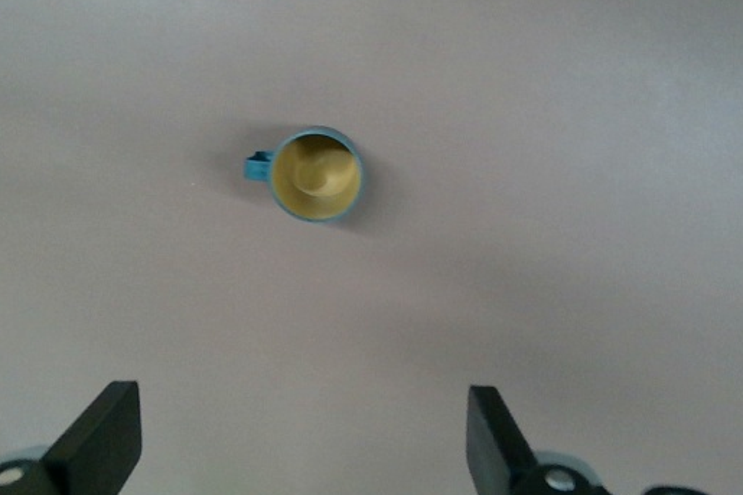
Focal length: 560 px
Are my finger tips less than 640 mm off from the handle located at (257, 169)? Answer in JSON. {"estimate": true}
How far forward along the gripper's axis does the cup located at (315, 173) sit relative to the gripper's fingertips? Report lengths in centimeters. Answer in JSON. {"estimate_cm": 42}
